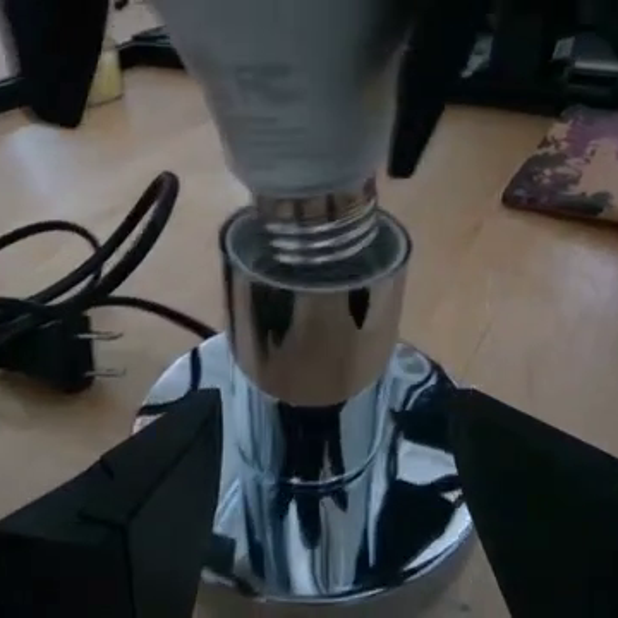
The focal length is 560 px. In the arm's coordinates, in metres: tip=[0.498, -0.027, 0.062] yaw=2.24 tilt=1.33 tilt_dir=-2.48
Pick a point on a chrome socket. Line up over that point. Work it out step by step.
Chrome socket: pixel (313, 325)
Where the gripper would land: (318, 555)
Offset right in the picture ~ -0.005 m
Offset up in the picture ~ 0.007 m
Picture right, in the arm's axes = (cos(yaw), sin(yaw)) = (cos(2.24), sin(2.24)) = (-0.620, 0.784)
Picture up, in the arm's axes = (-sin(yaw), cos(yaw)) = (-0.784, -0.620)
Move = offset right * picture right + offset up * picture up = -0.005 * (-0.620, 0.784) + 0.007 * (-0.784, -0.620) = (-0.002, -0.008) m
New position = tip + move = (0.498, -0.027) + (-0.002, -0.008) = (0.496, -0.035) m
Length of the move = sqrt((-0.002)**2 + (-0.008)**2) = 0.008 m
Already lined up (within 0.02 m)? 0.008 < 0.02, so yes
